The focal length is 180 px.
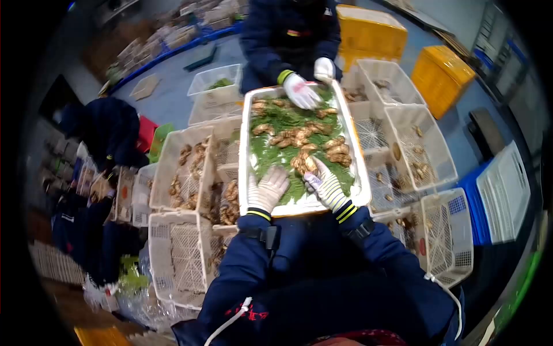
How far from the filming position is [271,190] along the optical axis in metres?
0.560

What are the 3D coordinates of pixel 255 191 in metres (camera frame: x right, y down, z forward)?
(-0.093, 0.062, 0.532)

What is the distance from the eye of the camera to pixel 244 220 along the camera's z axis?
489mm

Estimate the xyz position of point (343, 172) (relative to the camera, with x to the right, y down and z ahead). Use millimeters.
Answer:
(214, 5, 640)

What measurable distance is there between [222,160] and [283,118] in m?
0.670

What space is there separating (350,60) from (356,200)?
132.2 cm

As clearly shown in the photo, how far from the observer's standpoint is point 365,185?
54.9cm

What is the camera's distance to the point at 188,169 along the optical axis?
99.5 centimetres

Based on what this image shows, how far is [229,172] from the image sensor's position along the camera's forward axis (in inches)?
43.37

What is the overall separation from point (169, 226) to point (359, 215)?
1.020 metres

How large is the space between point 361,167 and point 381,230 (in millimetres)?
254

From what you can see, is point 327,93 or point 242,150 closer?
point 242,150

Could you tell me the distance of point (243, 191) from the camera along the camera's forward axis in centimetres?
60.5

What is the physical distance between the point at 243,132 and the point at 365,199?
52.8 centimetres

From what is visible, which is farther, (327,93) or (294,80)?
(327,93)

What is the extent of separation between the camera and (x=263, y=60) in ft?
2.057

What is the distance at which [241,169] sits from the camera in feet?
2.074

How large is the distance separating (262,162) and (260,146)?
0.079m

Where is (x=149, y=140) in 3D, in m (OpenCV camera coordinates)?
(-1.278, -0.285, 1.271)

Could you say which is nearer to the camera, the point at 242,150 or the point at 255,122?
the point at 242,150

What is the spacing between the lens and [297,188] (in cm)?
63.5
